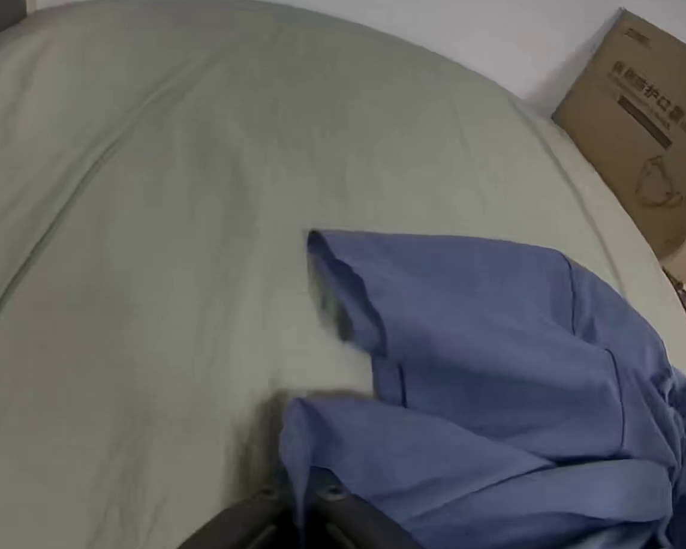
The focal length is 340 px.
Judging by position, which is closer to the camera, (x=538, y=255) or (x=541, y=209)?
(x=538, y=255)

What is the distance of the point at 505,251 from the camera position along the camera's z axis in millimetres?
232

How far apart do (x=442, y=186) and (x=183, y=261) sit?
20.0cm

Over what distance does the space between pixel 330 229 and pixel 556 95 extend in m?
1.119

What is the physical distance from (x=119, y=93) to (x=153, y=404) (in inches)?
9.97

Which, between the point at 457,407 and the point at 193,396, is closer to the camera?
the point at 193,396

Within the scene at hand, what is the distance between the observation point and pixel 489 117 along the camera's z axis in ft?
1.565

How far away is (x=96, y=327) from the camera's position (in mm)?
109

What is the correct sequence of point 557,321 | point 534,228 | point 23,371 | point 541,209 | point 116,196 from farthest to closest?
point 541,209 → point 534,228 → point 557,321 → point 116,196 → point 23,371

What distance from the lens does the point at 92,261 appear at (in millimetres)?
125

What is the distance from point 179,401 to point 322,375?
56 millimetres

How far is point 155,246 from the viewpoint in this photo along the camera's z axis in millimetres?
140

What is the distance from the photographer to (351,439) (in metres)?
0.118

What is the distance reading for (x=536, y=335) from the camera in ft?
0.636

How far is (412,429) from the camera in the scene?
13.0 cm

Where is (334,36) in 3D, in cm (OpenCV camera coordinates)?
(0.0, -41.1, 50.7)

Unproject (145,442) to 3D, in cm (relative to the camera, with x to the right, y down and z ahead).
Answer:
(-6.6, 5.5, 9.2)

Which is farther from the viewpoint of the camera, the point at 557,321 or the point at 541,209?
the point at 541,209

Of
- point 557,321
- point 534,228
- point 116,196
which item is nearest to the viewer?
point 116,196

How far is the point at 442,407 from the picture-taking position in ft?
0.498

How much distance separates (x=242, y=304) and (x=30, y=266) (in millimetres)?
104

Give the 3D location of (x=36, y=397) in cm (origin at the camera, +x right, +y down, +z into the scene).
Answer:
(-11.1, 4.0, 8.4)

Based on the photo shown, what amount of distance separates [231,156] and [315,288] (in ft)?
0.347
